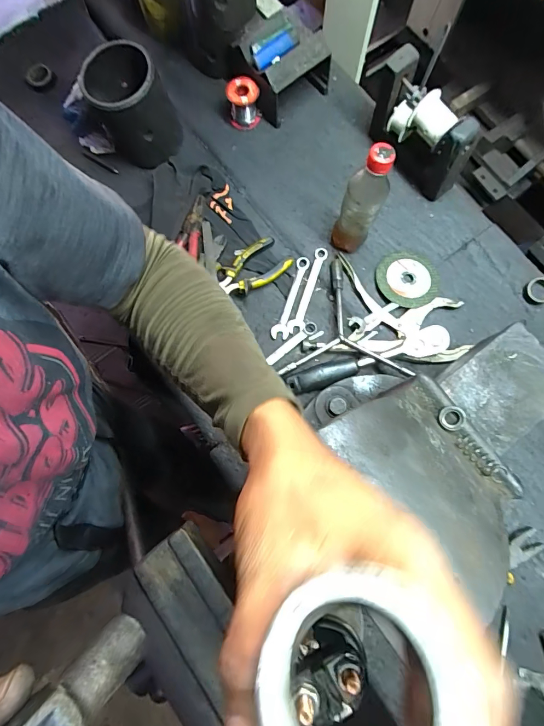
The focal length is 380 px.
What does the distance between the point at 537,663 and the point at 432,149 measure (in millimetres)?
729

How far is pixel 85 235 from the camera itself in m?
0.262

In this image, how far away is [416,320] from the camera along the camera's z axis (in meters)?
0.588

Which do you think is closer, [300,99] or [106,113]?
[106,113]

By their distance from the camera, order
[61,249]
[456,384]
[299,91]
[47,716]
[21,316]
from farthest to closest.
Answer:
[299,91], [456,384], [21,316], [61,249], [47,716]

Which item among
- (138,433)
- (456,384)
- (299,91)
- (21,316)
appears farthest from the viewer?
(138,433)

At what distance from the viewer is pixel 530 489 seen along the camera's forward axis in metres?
0.552

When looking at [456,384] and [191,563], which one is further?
[456,384]

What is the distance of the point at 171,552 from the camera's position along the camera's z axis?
0.921 ft

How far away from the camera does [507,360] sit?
42.9 cm

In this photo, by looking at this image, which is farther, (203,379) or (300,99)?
(300,99)

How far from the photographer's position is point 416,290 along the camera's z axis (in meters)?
0.600

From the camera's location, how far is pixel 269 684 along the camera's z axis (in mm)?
123

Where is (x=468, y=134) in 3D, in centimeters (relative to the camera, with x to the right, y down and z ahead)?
(25.9, -30.1, 50.2)

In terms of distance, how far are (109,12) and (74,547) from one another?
0.934 metres

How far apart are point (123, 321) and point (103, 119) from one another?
46.3 cm

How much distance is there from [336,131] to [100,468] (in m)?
0.657

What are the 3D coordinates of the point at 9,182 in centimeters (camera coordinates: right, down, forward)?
(-15.1, -10.4, 21.9)

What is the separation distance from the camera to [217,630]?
0.876 feet

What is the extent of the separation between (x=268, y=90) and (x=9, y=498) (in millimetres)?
663

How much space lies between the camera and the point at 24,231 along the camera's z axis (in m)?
0.226

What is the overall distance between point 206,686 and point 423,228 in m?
0.651

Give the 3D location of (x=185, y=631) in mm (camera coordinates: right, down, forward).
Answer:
(-62, 191, 271)
